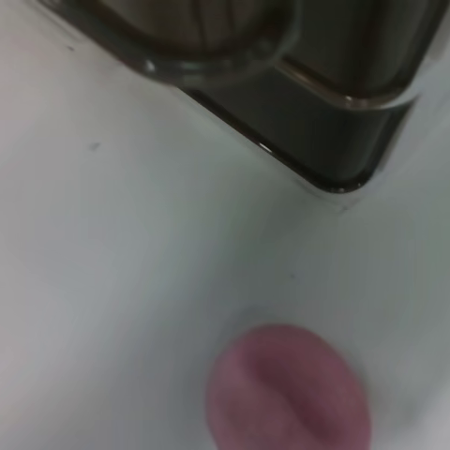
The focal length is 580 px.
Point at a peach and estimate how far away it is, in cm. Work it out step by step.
Location: (289, 392)
Opposite edges: (207, 387), (362, 387)
Span in pixels = 362 - 207 = 155 px
Physical span ≈ 7.0 cm
Distance from the camera = focal length × physical span / span in pixels = 580 × 7.0 / 155 = 26.2 cm
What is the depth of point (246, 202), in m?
0.30
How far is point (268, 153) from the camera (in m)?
0.29
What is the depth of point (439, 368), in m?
0.27
